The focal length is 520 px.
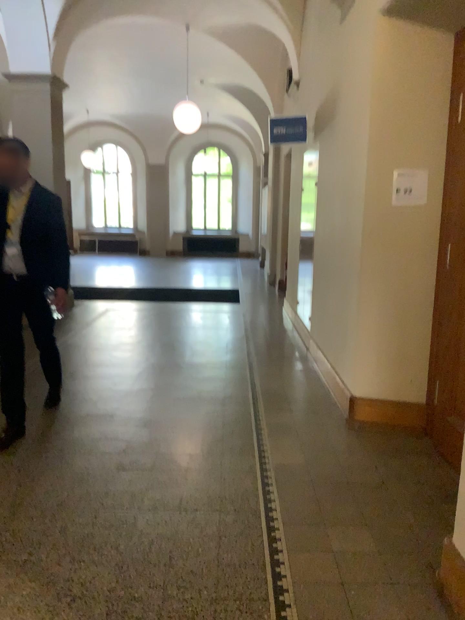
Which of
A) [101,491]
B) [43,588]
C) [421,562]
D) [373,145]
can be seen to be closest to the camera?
[43,588]

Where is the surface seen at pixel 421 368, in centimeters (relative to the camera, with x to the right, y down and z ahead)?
(128, 44, 349)

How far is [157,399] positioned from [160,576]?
2016 mm

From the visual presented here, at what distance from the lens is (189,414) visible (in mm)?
3775

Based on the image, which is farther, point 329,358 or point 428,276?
point 329,358

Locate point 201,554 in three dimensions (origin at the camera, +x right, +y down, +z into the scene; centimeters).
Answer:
(-13, 107, 221)

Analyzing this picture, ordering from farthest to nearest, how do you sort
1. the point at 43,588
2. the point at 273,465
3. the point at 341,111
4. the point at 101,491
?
1. the point at 341,111
2. the point at 273,465
3. the point at 101,491
4. the point at 43,588

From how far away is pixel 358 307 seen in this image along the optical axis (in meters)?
3.60

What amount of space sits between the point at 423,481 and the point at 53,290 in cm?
250

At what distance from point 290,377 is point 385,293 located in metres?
1.45

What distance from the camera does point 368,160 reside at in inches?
133

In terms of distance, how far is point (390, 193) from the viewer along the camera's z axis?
334 cm

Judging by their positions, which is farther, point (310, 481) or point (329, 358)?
point (329, 358)

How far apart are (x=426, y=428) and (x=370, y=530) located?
123 centimetres

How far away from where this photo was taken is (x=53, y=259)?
133 inches

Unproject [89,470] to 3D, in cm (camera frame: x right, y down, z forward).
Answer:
(-80, 94, 293)

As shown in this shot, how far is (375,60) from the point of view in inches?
130

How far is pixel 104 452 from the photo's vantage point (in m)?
3.14

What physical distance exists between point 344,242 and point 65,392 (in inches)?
97.1

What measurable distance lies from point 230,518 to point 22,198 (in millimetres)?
2344

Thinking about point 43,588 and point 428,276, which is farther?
point 428,276

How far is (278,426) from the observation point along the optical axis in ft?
11.7

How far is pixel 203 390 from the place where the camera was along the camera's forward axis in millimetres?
4277
